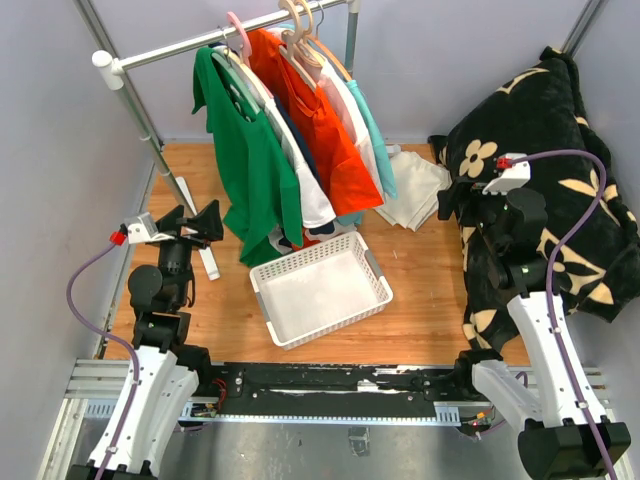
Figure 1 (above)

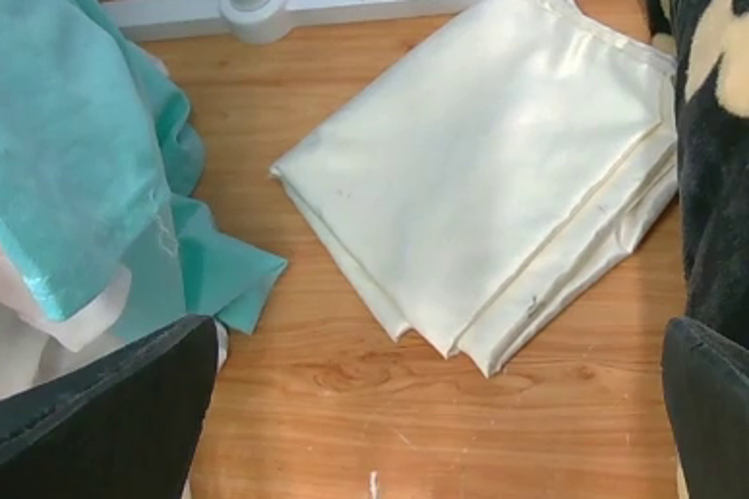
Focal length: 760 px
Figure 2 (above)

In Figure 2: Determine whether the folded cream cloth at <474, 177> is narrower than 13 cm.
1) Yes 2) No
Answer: 2
